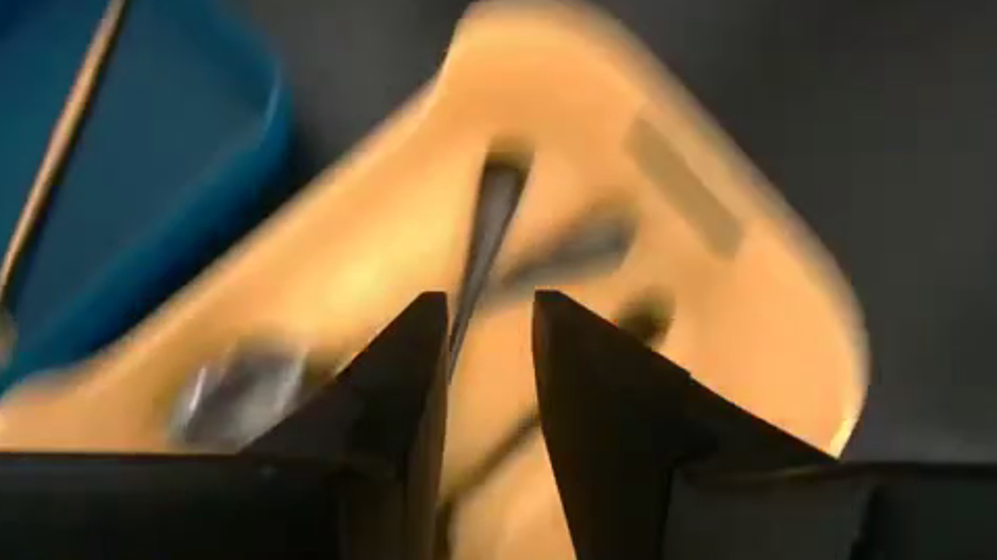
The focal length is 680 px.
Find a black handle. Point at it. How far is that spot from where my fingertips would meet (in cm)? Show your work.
Where the fingertips would meet: at (486, 319), depth ≈ 11.0 cm
Black handle: at (486, 225), depth ≈ 23.5 cm
Forward = object depth − fingertip depth = 23.5 − 11.0 = 12.5 cm
Right of the fingertips ≈ 1.1 cm
Down from the fingertips ≈ -1.1 cm
Distance = √(forward² + right² + down²) = √(12.5² + 1.1² + (-1.1)²) = 12.6 cm
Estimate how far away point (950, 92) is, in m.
0.25
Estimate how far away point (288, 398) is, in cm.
23.3
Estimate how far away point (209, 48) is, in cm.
25.5
